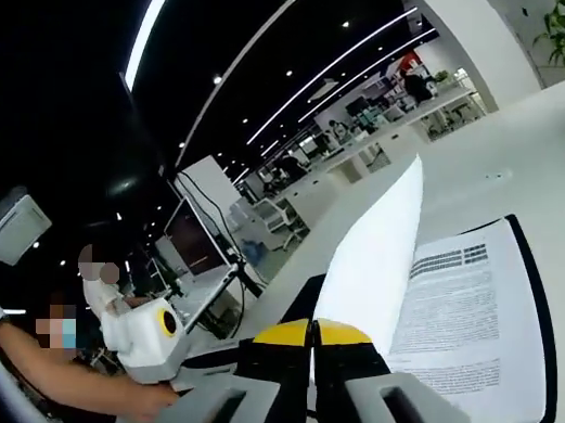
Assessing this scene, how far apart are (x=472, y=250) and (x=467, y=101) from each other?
11.722 ft

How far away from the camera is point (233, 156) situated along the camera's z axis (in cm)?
555.8

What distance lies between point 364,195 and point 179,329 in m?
0.816

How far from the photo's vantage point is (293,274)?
0.668 metres

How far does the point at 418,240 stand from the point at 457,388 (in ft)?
1.026

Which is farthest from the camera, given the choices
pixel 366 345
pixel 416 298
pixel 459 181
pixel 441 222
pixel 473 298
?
pixel 459 181

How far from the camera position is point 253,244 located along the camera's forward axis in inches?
158.37

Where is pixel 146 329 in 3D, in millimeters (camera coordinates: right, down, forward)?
(-123, 100, 156)

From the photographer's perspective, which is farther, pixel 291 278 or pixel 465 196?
pixel 291 278

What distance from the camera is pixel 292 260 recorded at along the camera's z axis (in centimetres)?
78.3

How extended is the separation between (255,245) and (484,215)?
3866mm

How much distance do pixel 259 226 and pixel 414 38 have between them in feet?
19.789

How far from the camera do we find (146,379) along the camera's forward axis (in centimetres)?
14.3

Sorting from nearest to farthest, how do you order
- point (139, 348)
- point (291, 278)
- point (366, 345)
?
point (366, 345) < point (139, 348) < point (291, 278)

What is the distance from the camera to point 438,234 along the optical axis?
13.67 inches

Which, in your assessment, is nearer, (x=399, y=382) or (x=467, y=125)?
(x=399, y=382)

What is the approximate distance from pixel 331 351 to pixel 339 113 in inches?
245.34

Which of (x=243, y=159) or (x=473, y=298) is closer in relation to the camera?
(x=473, y=298)

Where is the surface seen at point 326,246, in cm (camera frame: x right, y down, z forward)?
(13.5, 10.7, 68.3)

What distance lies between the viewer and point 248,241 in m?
4.073

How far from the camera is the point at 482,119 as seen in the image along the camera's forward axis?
0.619 metres

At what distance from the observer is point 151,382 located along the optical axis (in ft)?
0.476

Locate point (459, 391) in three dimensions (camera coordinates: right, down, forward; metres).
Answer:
(0.152, 0.161, 0.108)
